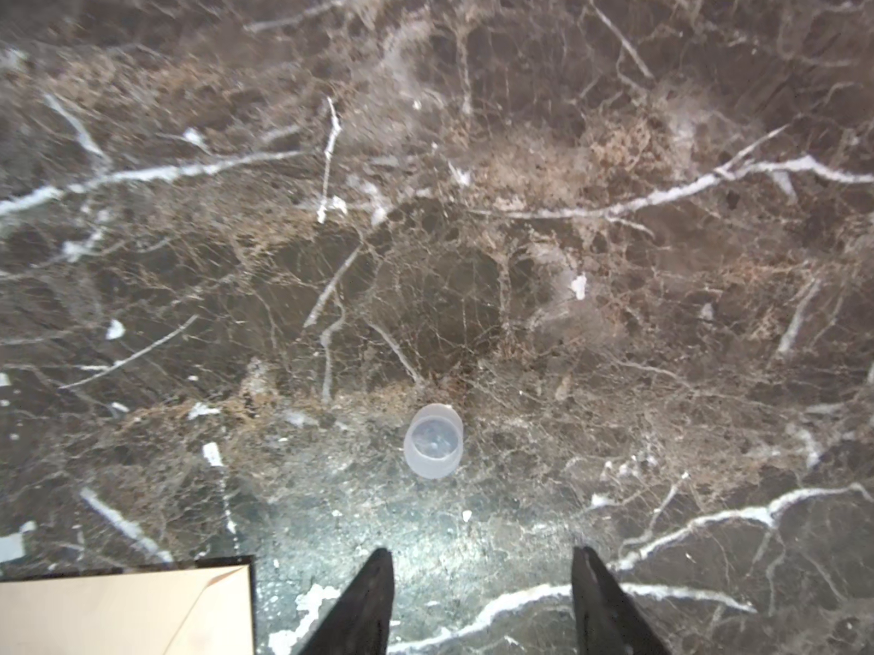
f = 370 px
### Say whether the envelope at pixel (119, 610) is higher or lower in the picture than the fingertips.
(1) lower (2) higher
1

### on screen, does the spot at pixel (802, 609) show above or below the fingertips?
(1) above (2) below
2

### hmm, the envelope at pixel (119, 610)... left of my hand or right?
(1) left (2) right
1

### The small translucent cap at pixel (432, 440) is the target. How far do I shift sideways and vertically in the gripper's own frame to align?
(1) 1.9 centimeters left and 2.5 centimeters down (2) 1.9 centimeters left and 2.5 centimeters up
1

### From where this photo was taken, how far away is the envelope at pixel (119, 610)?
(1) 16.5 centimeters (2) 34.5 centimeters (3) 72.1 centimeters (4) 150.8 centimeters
1

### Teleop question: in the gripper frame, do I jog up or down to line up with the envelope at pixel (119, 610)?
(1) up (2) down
2

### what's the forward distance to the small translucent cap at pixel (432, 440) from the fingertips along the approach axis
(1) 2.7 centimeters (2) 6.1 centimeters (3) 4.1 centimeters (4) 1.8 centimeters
2

